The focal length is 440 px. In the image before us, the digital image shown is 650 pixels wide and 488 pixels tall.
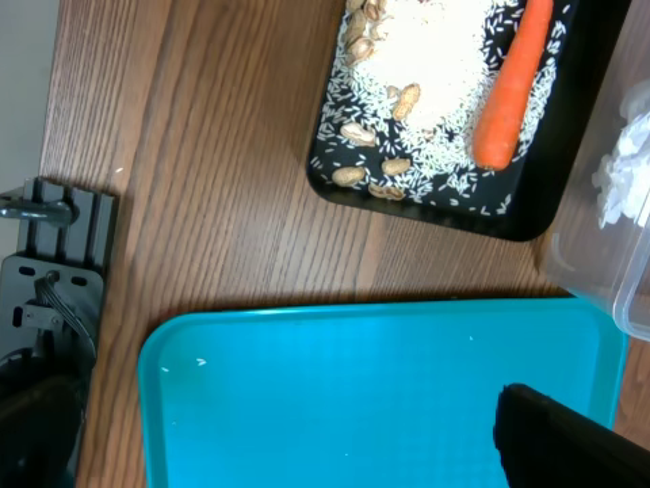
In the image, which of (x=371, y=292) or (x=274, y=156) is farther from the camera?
(x=371, y=292)

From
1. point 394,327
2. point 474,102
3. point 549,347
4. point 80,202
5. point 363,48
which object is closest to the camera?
point 80,202

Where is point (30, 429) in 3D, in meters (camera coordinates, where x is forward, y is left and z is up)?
(0.074, 0.053, -0.033)

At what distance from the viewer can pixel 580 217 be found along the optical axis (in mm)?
360

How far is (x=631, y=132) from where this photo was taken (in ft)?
1.056

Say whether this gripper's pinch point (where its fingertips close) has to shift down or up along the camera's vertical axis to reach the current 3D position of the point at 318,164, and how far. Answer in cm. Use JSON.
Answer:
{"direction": "up", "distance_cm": 9.3}

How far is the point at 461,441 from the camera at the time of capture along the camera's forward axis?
413 millimetres

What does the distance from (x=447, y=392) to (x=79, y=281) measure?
317 mm

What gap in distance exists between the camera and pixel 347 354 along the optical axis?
0.373 meters

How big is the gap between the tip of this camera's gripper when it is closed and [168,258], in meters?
0.260

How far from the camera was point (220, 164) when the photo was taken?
0.320m

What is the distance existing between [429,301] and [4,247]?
44.15 inches

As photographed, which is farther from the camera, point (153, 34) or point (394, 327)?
point (394, 327)

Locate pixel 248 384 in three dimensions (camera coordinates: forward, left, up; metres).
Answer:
(0.363, 0.065, -0.117)

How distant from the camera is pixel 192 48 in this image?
0.299 meters

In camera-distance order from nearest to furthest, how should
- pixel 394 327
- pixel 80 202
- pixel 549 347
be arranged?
pixel 80 202 → pixel 394 327 → pixel 549 347

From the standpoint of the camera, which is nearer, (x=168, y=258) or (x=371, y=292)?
(x=168, y=258)

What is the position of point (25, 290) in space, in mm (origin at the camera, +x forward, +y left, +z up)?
(290, 210, -33)

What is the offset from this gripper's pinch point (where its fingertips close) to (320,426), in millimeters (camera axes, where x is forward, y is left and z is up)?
(289, -4, -125)

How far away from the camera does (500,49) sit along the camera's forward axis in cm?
33.3

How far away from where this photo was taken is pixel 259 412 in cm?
37.1

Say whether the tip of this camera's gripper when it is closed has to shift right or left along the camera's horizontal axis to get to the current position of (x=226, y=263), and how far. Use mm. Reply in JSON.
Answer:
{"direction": "left", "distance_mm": 68}

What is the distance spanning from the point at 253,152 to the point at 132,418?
0.787 feet

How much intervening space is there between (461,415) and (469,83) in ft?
0.930

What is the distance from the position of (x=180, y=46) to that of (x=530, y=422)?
0.305 m

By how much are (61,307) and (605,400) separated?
466 mm

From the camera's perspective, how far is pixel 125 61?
293mm
